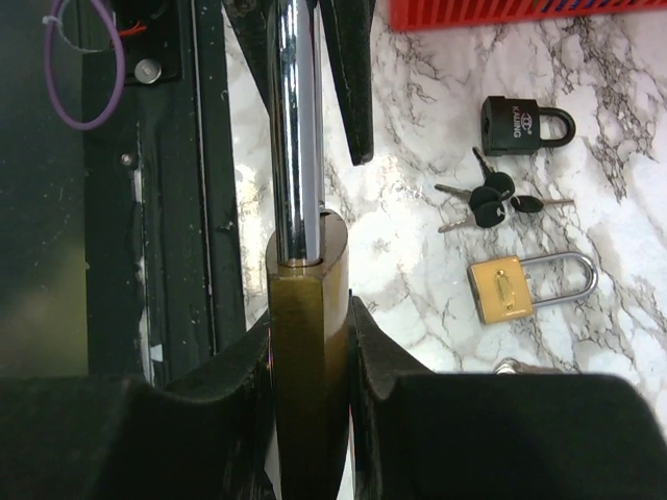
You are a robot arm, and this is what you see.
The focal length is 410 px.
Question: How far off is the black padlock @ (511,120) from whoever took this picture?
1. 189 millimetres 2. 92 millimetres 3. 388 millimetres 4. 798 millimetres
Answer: 3

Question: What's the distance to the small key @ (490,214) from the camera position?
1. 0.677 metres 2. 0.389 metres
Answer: 2

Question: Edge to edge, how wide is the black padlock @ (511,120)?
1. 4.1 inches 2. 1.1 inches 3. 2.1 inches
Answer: 3

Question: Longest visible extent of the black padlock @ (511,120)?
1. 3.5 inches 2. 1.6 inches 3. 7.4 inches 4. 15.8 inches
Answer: 1

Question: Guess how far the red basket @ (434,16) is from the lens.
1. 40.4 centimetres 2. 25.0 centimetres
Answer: 1

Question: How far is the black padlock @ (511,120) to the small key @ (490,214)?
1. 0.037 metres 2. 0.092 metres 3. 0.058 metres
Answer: 2

